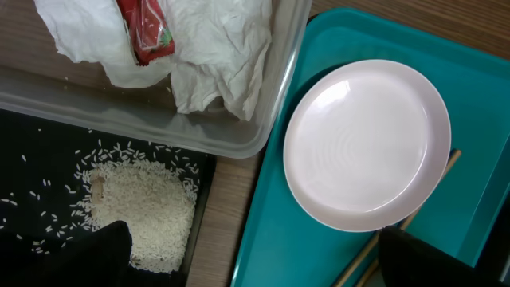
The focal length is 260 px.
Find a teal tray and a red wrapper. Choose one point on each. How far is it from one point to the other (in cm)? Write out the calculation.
Teal tray: at (296, 253), depth ≈ 31.3 cm
Red wrapper: at (153, 44), depth ≈ 21.9 cm
Gap in the image plane ≈ 25.8 cm
Depth gap = 31.3 − 21.9 = 9.4 cm
Total distance = √(gap in the image plane² + depth gap²) = √(25.8² + 9.4²) = 27.5 cm
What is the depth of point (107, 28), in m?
0.229
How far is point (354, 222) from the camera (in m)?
0.302
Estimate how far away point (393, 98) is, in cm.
28.4
